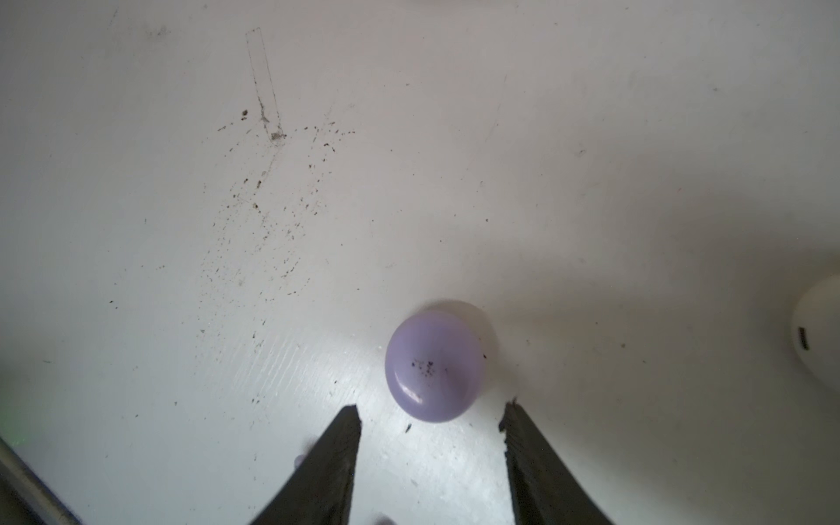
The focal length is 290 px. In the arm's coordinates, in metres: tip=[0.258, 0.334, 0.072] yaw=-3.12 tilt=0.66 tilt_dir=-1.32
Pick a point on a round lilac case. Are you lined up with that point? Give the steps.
Round lilac case: pixel (433, 356)
Going straight down, the gripper lands at: (443, 388)
Offset right in the picture: about -0.005 m
Offset up in the picture: about 0.013 m
Picture right, in the arm's axes = (cos(yaw), sin(yaw)) = (cos(-3.12), sin(-3.12)) = (-1.000, -0.022)
Picture up, in the arm's axes = (-sin(yaw), cos(yaw)) = (0.022, -1.000)
Move = offset right * picture right + offset up * picture up = -0.005 * (-1.000, -0.022) + 0.013 * (0.022, -1.000) = (0.005, -0.013) m
Target = tip + move = (0.258, 0.334) + (0.005, -0.013) = (0.263, 0.321) m
Length of the move = sqrt(0.005^2 + (-0.013)^2) = 0.014 m
Lined up (within 0.02 m)? 0.014 < 0.02, so yes
